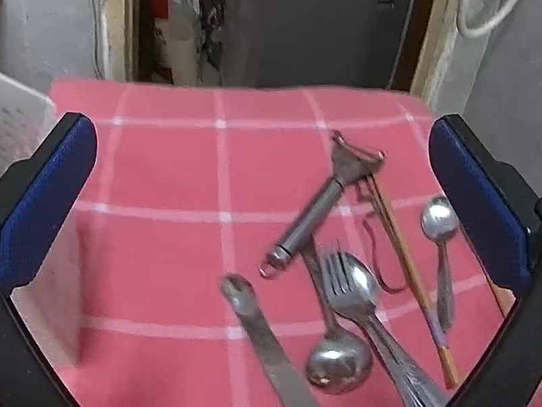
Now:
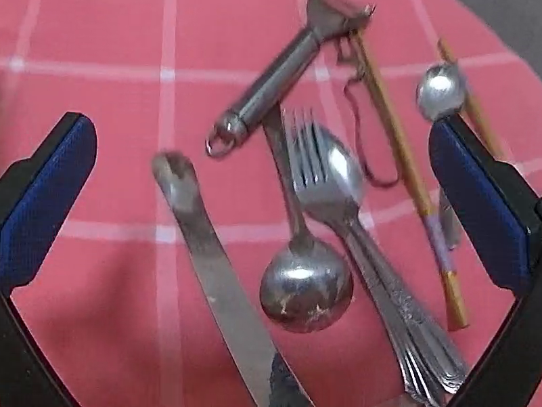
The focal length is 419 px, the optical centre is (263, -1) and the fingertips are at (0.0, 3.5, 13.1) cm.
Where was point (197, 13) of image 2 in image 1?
[244, 165]
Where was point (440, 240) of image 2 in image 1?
[437, 327]
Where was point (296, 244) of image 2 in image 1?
[330, 335]
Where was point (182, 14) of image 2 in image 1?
[232, 167]
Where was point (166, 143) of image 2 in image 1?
[229, 269]
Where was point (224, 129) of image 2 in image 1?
[273, 257]
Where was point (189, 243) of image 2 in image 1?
[252, 338]
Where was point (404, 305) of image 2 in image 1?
[411, 372]
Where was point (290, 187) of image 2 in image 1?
[324, 296]
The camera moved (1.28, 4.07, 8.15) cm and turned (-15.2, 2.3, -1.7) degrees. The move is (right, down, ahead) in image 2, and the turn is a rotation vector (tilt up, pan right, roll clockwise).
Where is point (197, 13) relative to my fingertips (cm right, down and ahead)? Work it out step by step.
Match in image 1: (244, 165)
Lens distortion: too large to triangulate
Depth by eye ≈ 29.9 cm
Right of the camera = (x − centre x) × depth / focal length = (197 − 263) × 29.9 / 419 = -4.7 cm
Down from the camera = (y − centre y) × depth / focal length = (13 − (-1)) × 29.9 / 419 = 1.0 cm
From the fingertips = (right, down, depth) − fingertips = (-4.7, 1.0, 29.9) − (0.0, 3.5, 13.1) = (-4.7, -2.5, 16.8) cm
Is that point where the fingertips would close? no
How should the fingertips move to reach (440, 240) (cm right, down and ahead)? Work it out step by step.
Match in image 1: (437, 327)
Lens distortion: too large to triangulate
Depth by eye ≈ 17.6 cm
Right of the camera ≈ 9.1 cm
Down from the camera ≈ 12.4 cm
From the fingertips = (right, down, depth) − fingertips = (9.1, 12.4, 17.6) − (0.0, 3.5, 13.1) = (9.1, 8.9, 4.5) cm
Is that point where the fingertips would close? no
